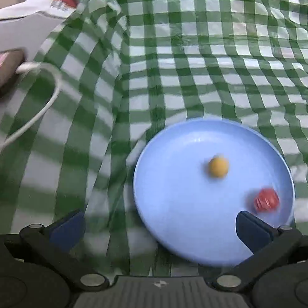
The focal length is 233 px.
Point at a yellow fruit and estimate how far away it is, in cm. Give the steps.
Position in the image: (218, 167)
Edge pixels: (218, 155), (218, 178)
Size in pixels = 178 - 155 = 23 px
Real size ≈ 2.8 cm
Depth = focal length · real size / size in pixels = 233 · 2.8 / 23 = 28.4 cm
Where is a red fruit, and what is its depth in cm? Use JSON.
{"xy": [266, 200], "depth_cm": 25.4}
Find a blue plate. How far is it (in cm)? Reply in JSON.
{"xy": [175, 192], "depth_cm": 27.9}
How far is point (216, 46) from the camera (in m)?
0.488
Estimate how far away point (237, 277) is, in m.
0.060
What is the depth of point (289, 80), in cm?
42.4
